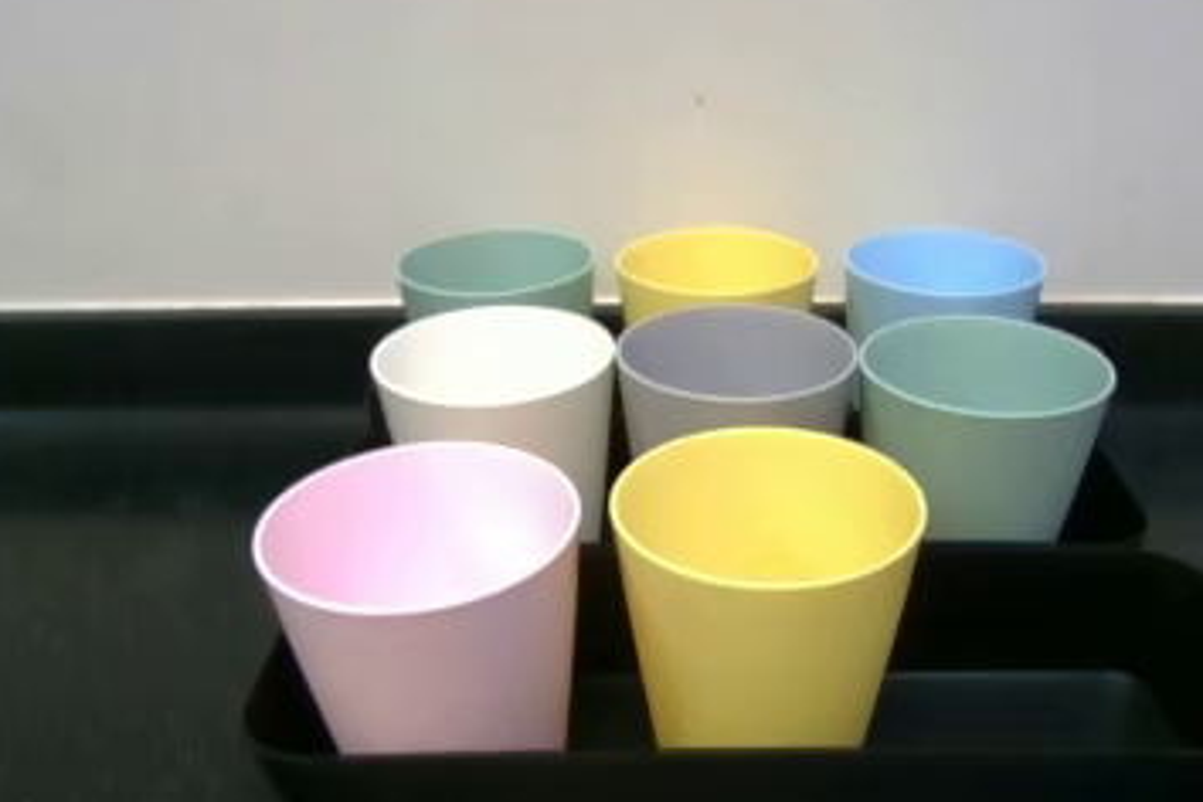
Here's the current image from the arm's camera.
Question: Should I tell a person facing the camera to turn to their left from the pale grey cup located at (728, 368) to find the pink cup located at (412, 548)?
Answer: no

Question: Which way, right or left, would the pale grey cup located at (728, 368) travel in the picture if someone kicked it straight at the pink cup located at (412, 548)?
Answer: left

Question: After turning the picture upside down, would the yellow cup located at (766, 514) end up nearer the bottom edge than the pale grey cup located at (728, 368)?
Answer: no

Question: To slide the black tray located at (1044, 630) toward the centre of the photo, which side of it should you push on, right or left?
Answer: right

